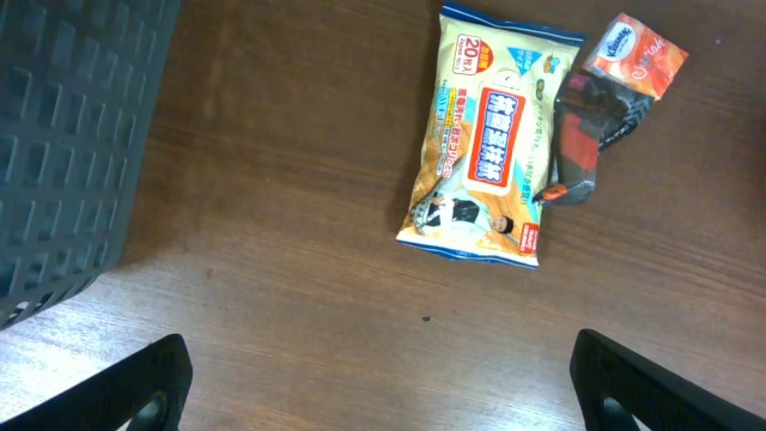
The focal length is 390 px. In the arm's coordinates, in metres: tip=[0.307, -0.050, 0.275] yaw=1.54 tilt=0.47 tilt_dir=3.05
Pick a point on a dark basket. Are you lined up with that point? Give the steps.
Dark basket: at (84, 47)
Where the gripper would land: (373, 254)
Gap right in the image ≈ -0.187 m
Gap up in the image ≈ 0.141 m
Image right, in the arm's axes = (cos(yaw), sin(yaw)) = (cos(1.54), sin(1.54)) = (0.031, 1.000)
Image up, in the arm's axes = (-sin(yaw), cos(yaw)) = (-1.000, 0.031)
Move = gap right × image right + gap up × image up = -0.187 × (0.031, 1.000) + 0.141 × (-1.000, 0.031) = (-0.147, -0.183) m
Goal = tip + move = (0.307, -0.050) + (-0.147, -0.183) = (0.160, -0.233) m
Distance to move = √((-0.147)² + (-0.183)²) = 0.235 m
Lined up (within 0.02 m)? 0.235 ≥ 0.02, so no
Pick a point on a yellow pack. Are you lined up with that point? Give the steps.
Yellow pack: at (472, 222)
Where the gripper would land: (373, 254)
Gap right in the image ≈ 0.088 m
Gap up in the image ≈ 0.032 m
Image right, in the arm's axes = (cos(yaw), sin(yaw)) = (cos(1.54), sin(1.54)) = (0.031, 1.000)
Image up, in the arm's axes = (-sin(yaw), cos(yaw)) = (-1.000, 0.031)
Move = gap right × image right + gap up × image up = 0.088 × (0.031, 1.000) + 0.032 × (-1.000, 0.031) = (-0.029, 0.089) m
Goal = tip + move = (0.307, -0.050) + (-0.029, 0.089) = (0.278, 0.039) m
Distance to move = √((-0.029)² + 0.089²) = 0.094 m
Lined up (within 0.02 m)? 0.094 ≥ 0.02, so no
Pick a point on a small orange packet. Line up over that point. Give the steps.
Small orange packet: at (634, 59)
Where the gripper would land: (373, 254)
Gap right in the image ≈ 0.240 m
Gap up in the image ≈ 0.184 m
Image right, in the arm's axes = (cos(yaw), sin(yaw)) = (cos(1.54), sin(1.54)) = (0.031, 1.000)
Image up, in the arm's axes = (-sin(yaw), cos(yaw)) = (-1.000, 0.031)
Move = gap right × image right + gap up × image up = 0.240 × (0.031, 1.000) + 0.184 × (-1.000, 0.031) = (-0.177, 0.246) m
Goal = tip + move = (0.307, -0.050) + (-0.177, 0.246) = (0.130, 0.196) m
Distance to move = √((-0.177)² + 0.246²) = 0.303 m
Lined up before the move (within 0.02 m)? 0.303 ≥ 0.02, so no
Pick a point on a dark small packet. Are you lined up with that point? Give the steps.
Dark small packet: at (602, 109)
Where the gripper would land: (373, 254)
Gap right in the image ≈ 0.212 m
Gap up in the image ≈ 0.139 m
Image right, in the arm's axes = (cos(yaw), sin(yaw)) = (cos(1.54), sin(1.54)) = (0.031, 1.000)
Image up, in the arm's axes = (-sin(yaw), cos(yaw)) = (-1.000, 0.031)
Move = gap right × image right + gap up × image up = 0.212 × (0.031, 1.000) + 0.139 × (-1.000, 0.031) = (-0.132, 0.216) m
Goal = tip + move = (0.307, -0.050) + (-0.132, 0.216) = (0.175, 0.166) m
Distance to move = √((-0.132)² + 0.216²) = 0.253 m
Lined up (within 0.02 m)? 0.253 ≥ 0.02, so no
